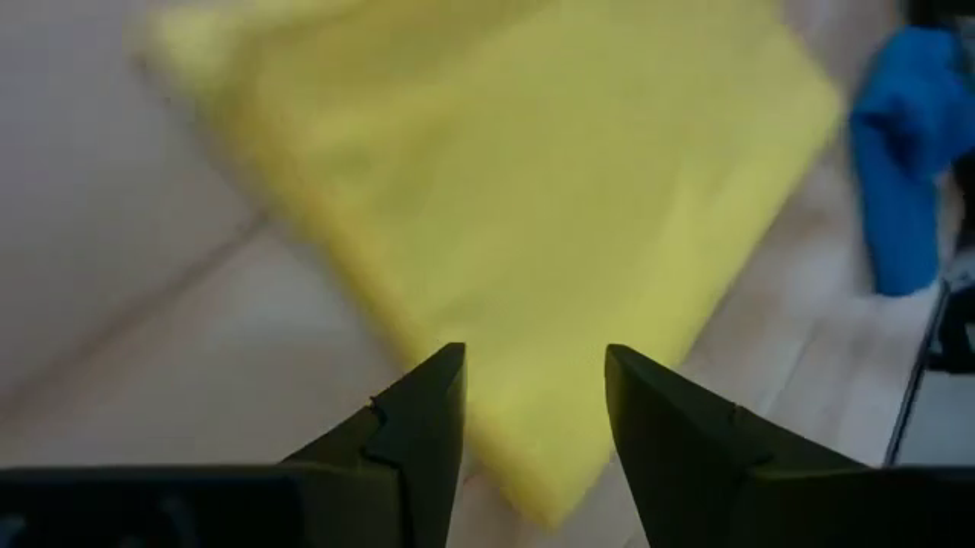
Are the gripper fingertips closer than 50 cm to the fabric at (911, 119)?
Yep
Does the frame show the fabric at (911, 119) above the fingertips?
Yep
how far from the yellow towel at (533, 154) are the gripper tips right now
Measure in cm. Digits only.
8
